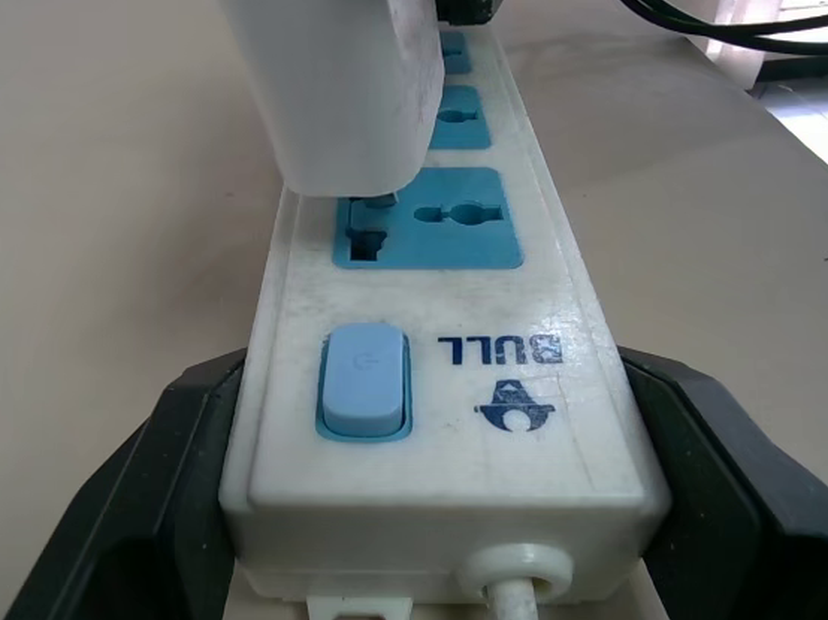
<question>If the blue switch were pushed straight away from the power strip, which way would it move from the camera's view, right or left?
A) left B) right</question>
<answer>A) left</answer>
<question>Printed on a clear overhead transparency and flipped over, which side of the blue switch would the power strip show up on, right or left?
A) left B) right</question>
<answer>A) left</answer>
